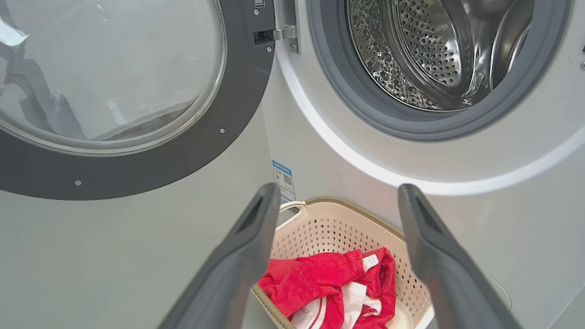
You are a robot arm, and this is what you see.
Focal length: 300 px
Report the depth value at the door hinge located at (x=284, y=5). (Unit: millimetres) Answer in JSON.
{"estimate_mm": 475}

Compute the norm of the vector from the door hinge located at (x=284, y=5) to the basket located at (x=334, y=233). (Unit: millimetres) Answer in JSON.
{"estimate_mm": 398}

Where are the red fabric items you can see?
In the basket

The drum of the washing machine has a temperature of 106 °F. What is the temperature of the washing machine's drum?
The drum's temperature is 106 °F.

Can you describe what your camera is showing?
Your gripper is pointing toward a front-loading washing machine with its round door open, and a beige basket holding red and white laundry sits below it.

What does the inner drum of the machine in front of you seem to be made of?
Shiny metal

